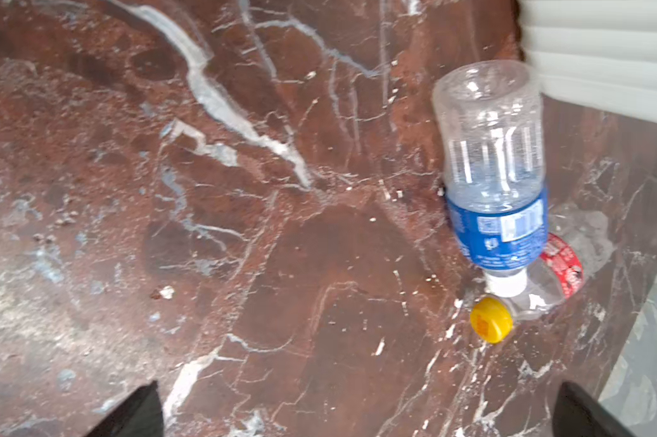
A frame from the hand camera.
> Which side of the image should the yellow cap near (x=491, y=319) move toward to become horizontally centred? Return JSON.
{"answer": "left"}
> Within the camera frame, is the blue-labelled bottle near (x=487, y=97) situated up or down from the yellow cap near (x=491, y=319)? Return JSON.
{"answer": "up"}
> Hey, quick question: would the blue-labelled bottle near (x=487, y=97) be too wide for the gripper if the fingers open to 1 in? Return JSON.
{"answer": true}
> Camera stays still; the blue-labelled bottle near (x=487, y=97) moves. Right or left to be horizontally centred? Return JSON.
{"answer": "left"}
